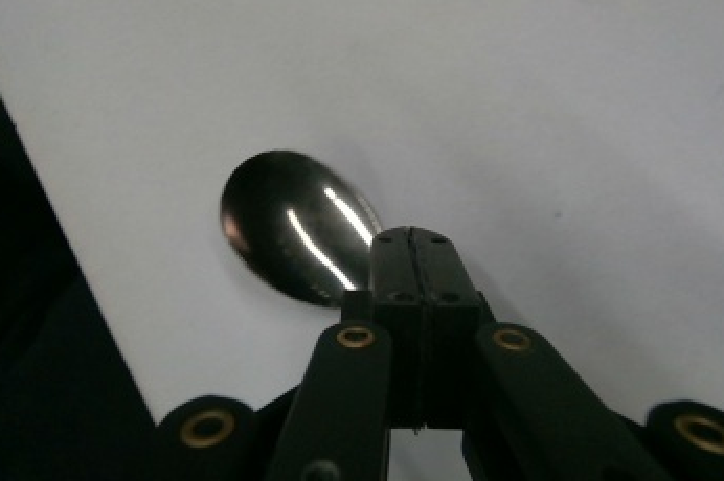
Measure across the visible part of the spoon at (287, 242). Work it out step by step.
Physical span ≈ 3.2 cm
Edges: (259, 276), (340, 180)
Span in the image = √((340 − 259)² + (276 − 180)²) = 126 px
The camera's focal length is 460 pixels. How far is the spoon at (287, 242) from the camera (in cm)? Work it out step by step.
Distance = focal length × physical span ÷ span in the image = 460 × 3.2 ÷ 126 = 11.7 cm
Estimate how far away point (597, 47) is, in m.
0.15
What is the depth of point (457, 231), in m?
0.13
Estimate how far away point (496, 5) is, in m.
0.16
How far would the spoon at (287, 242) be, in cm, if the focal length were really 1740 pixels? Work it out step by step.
Distance = focal length × physical span ÷ span in the image = 1740 × 3.2 ÷ 126 = 44.2 cm
